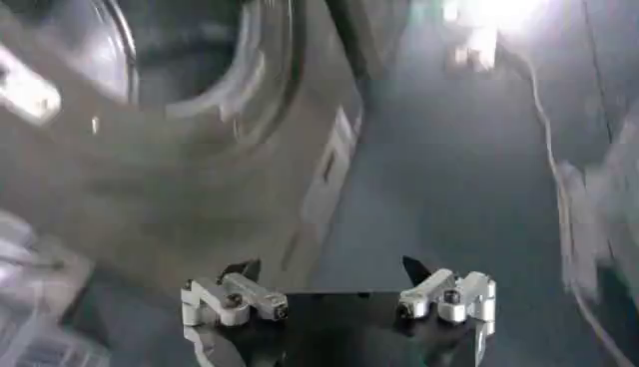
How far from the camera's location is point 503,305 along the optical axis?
14.25 inches

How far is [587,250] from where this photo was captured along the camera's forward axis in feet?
1.19

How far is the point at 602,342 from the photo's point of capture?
0.31 m

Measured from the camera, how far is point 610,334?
312 mm
